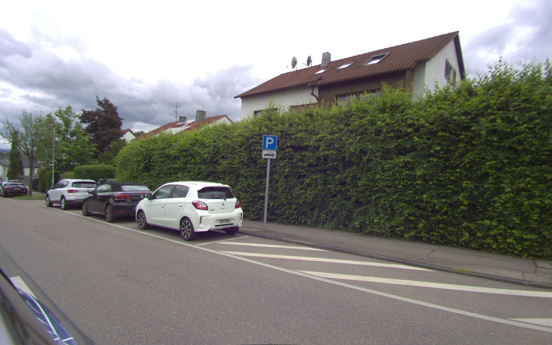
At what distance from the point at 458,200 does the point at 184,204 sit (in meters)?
6.51

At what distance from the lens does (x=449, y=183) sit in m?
6.72

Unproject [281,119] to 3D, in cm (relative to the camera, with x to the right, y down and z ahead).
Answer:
(38, -192, 1088)

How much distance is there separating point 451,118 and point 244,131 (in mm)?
6858

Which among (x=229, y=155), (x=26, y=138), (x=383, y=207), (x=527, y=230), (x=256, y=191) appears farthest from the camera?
(x=26, y=138)

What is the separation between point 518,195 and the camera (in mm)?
5787

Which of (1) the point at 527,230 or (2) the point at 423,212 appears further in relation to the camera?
(2) the point at 423,212

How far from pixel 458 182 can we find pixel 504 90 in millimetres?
2290

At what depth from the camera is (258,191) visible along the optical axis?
414 inches

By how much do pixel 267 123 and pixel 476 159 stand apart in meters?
6.59

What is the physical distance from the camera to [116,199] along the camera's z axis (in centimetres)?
994

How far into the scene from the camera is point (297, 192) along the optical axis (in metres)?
9.51

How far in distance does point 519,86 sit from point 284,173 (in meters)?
6.42

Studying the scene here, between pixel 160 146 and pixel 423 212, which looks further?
pixel 160 146

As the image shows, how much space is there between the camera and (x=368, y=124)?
8.32 m

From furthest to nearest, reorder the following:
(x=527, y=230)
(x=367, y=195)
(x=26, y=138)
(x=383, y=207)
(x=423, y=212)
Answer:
(x=26, y=138)
(x=367, y=195)
(x=383, y=207)
(x=423, y=212)
(x=527, y=230)

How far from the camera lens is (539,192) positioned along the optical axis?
5773mm

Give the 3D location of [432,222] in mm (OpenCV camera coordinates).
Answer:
(3892, 1184, 6931)

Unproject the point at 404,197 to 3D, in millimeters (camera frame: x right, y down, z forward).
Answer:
(3426, 637, 7393)

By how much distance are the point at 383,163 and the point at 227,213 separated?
4.44 m

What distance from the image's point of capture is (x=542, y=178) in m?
5.71

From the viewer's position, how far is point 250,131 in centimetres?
1099

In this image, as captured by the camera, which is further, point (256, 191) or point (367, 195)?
point (256, 191)
